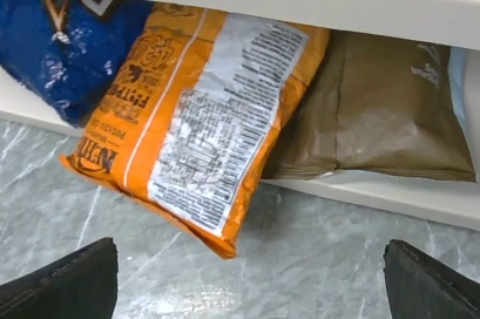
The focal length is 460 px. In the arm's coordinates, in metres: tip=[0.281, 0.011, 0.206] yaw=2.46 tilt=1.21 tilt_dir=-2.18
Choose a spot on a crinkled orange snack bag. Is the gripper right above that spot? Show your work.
Crinkled orange snack bag: at (181, 135)
Spot straight below the gripper: (314, 303)
Error right in the picture ≈ -0.082 m
Error up in the picture ≈ 0.109 m
Picture right, in the arm's axes = (cos(yaw), sin(yaw)) = (cos(2.46), sin(2.46)) = (-0.777, 0.630)
Picture up, in the arm's axes = (-sin(yaw), cos(yaw)) = (-0.630, -0.777)
Move = error right × picture right + error up × picture up = -0.082 × (-0.777, 0.630) + 0.109 × (-0.630, -0.777) = (-0.005, -0.136) m
Target = tip + move = (0.281, 0.011) + (-0.005, -0.136) = (0.276, -0.125) m
Distance to move = √((-0.005)² + (-0.136)²) = 0.136 m
Lined up (within 0.02 m)? 0.136 ≥ 0.02, so no
